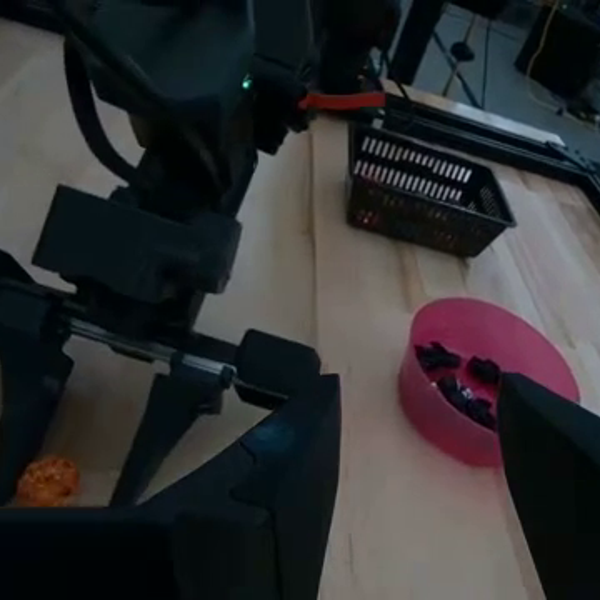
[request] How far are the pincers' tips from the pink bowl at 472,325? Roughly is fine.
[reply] 29 cm
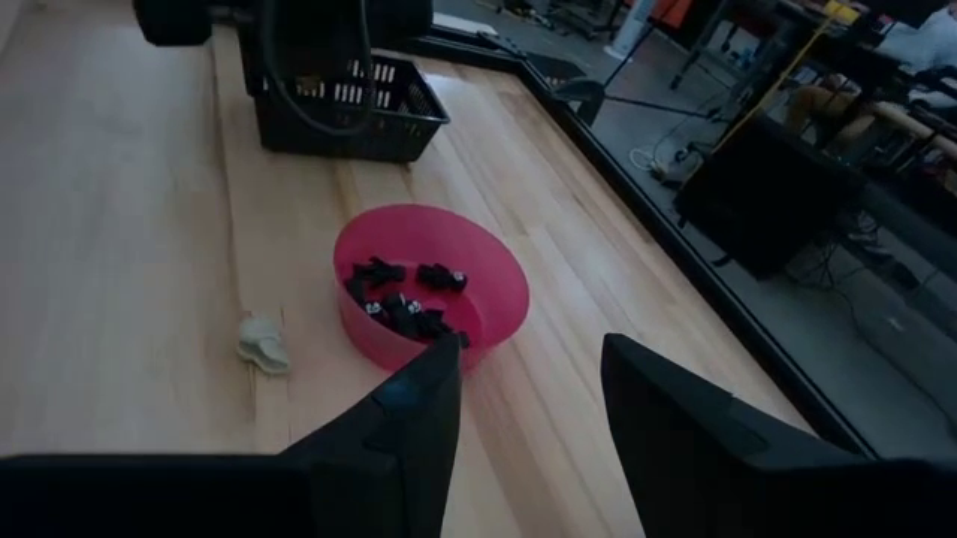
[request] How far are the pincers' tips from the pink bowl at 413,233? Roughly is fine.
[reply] 24 cm
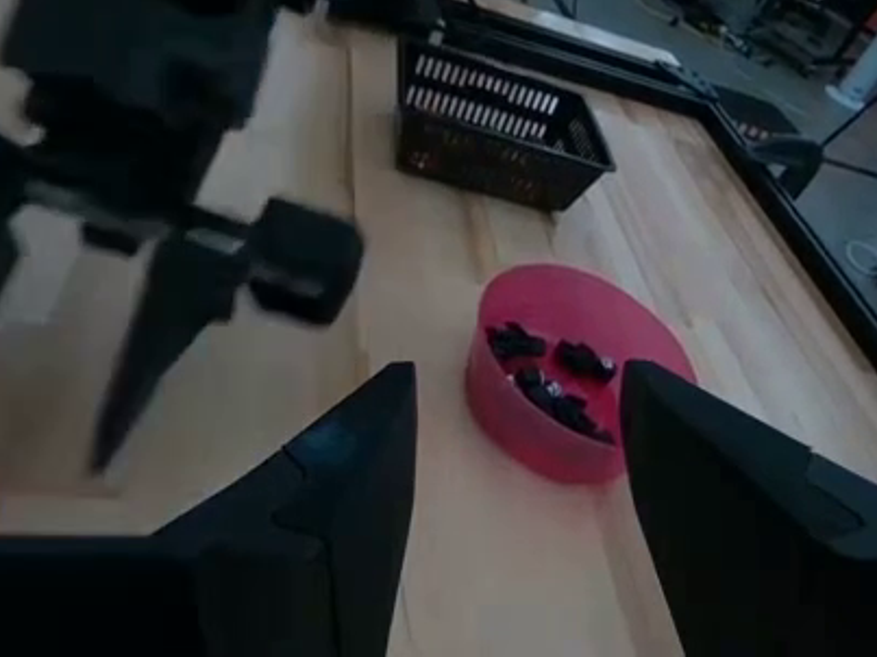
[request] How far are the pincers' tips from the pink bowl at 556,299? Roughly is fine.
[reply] 29 cm
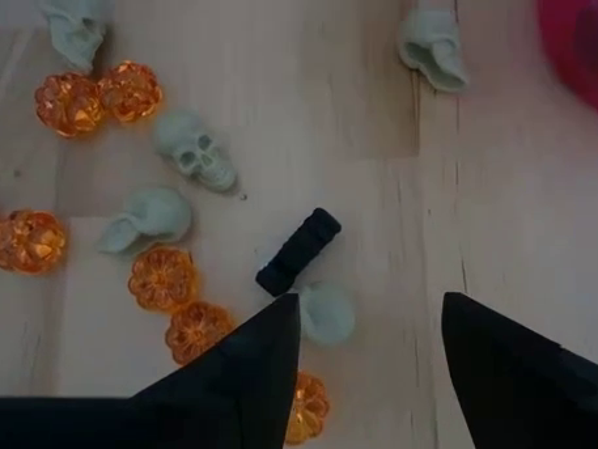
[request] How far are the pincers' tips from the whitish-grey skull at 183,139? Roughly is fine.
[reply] 9 cm
